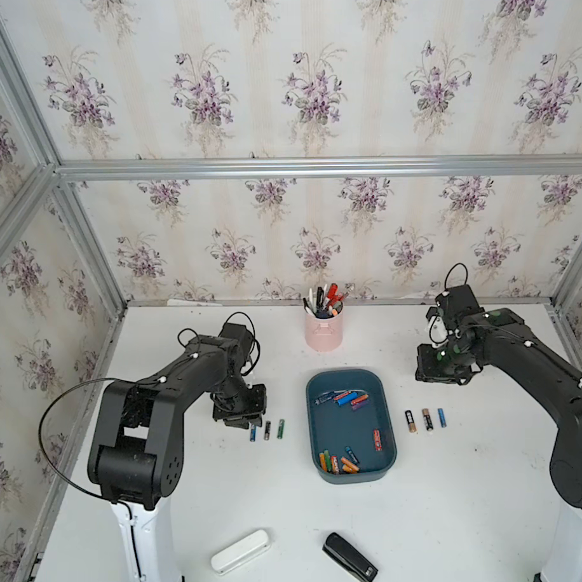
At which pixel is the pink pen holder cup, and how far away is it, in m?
(323, 336), 1.096 m
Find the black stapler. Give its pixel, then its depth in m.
(356, 566), 0.785 m
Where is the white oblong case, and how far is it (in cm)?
(225, 558), 79.3 cm
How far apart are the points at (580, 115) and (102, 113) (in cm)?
93.2
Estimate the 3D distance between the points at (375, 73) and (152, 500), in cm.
81.0
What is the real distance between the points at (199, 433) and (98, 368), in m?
0.354
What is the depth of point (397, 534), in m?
0.849
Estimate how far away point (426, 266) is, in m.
1.204
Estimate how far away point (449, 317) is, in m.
0.783
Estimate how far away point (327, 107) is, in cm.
90.6
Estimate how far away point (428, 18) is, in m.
0.799
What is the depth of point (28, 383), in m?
0.907
